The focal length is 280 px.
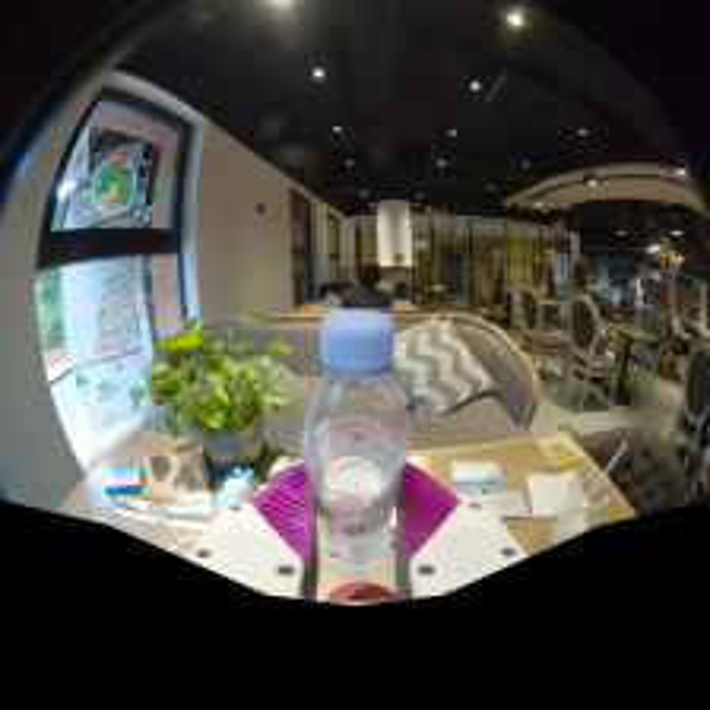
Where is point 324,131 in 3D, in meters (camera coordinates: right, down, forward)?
(-0.398, -2.770, 2.594)

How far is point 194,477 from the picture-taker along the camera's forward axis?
1.378 ft

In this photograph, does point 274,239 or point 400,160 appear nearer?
point 274,239

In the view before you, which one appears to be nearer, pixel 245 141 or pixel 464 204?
pixel 245 141

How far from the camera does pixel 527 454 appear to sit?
0.483 metres

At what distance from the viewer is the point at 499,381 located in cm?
115.8

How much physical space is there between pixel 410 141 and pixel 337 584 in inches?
168.96

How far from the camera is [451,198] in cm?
502.4

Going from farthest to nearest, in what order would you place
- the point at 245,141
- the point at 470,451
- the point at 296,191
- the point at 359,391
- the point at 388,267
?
the point at 388,267
the point at 296,191
the point at 245,141
the point at 470,451
the point at 359,391

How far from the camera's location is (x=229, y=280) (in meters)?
2.016

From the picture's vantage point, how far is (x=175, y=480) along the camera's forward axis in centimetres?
40.4

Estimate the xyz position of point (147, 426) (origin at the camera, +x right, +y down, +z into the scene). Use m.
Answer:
(-0.915, 0.319, 0.915)

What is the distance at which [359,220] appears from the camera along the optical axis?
5805 millimetres

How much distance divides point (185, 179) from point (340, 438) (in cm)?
215.3

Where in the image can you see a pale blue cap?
[359, 340]

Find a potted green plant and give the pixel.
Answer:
(217, 388)

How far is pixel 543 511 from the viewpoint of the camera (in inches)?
12.76

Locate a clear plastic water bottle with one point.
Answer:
[356, 445]

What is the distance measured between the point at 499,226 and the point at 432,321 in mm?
5526

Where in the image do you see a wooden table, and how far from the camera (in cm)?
(508, 470), 45.0 cm

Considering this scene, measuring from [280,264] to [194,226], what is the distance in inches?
63.99
